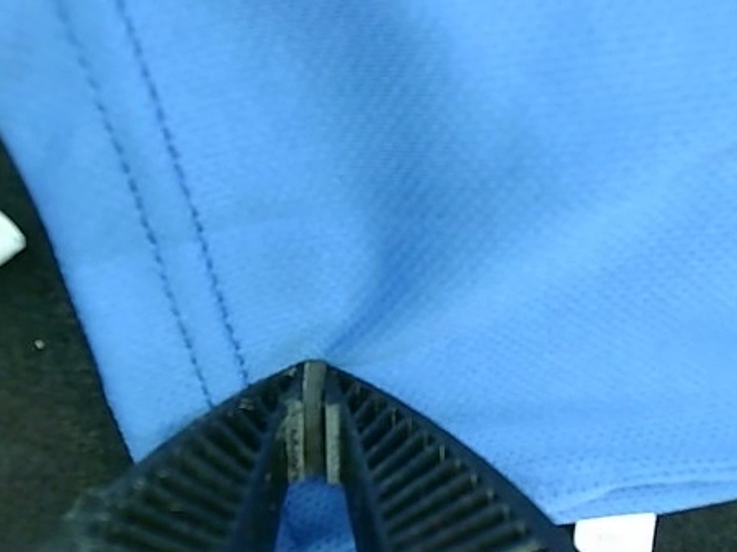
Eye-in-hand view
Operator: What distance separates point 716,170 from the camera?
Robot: ~4.9 in
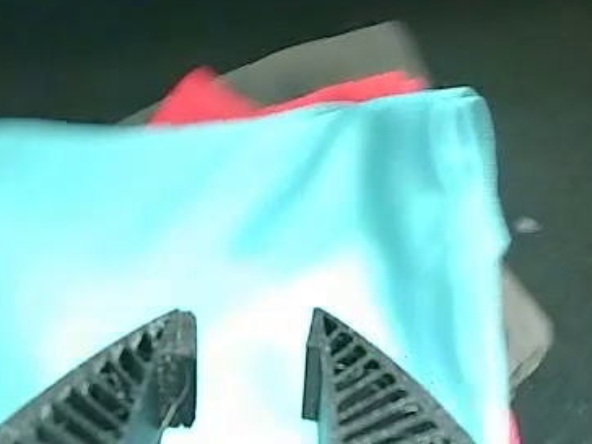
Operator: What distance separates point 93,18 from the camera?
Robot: ~11.8 in
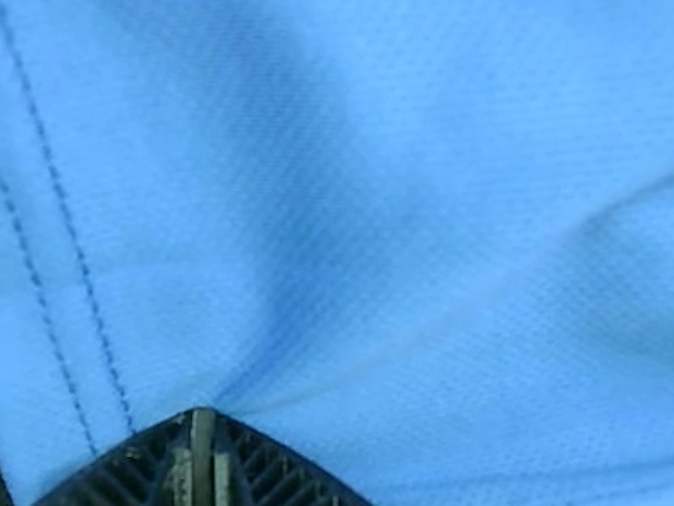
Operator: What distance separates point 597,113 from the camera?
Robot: ~4.8 in
